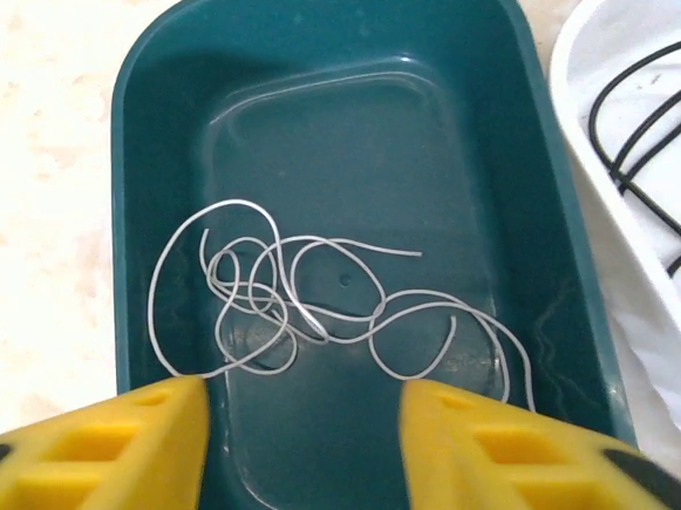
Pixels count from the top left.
need to line up on the white tray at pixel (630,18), how much each way
(in centimetres)
13.9 to the right, 6.9 up
how far sideways is the teal bin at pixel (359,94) from the tool tip
(in centimetres)
2.8 to the right
How much does the wrist need to advance for the fingertips to be even with the white tray? (in centimetres)
14.8
Q: Based on the wrist camera image, which vertical direction must the end effector shift to point directly at the teal bin?
up
Depth reading at the teal bin? (in centimetres)
23.7
